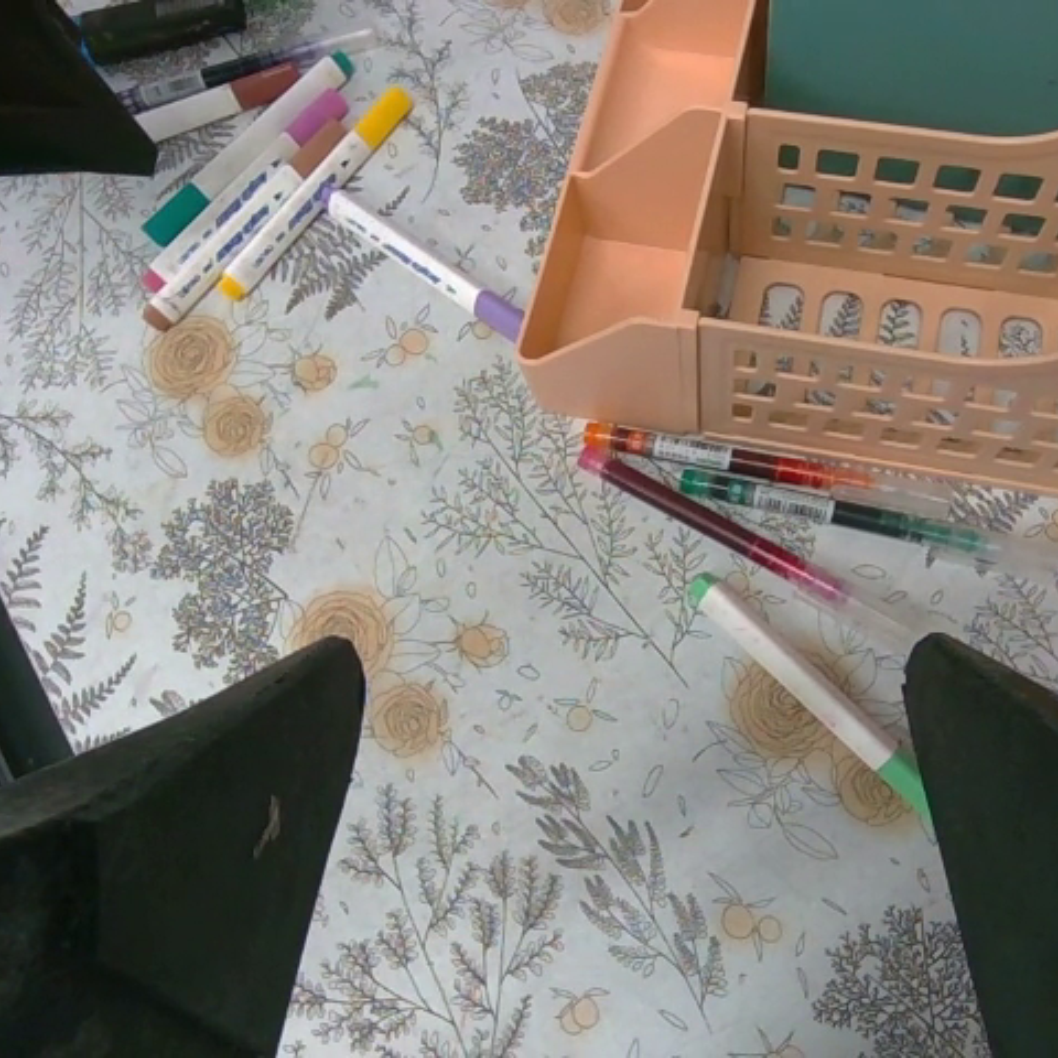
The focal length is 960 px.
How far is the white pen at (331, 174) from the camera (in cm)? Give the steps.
Physical size ≈ 12.3 cm
Edge pixels: (225, 294), (405, 91)
Size in the image = √((405 − 225)² + (294 − 91)²) = 271 px
Depth = focal length × physical size / size in the image = 960 × 12.3 / 271 = 43.6 cm
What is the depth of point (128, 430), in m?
0.400
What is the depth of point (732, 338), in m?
0.297
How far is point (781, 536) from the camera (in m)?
0.364
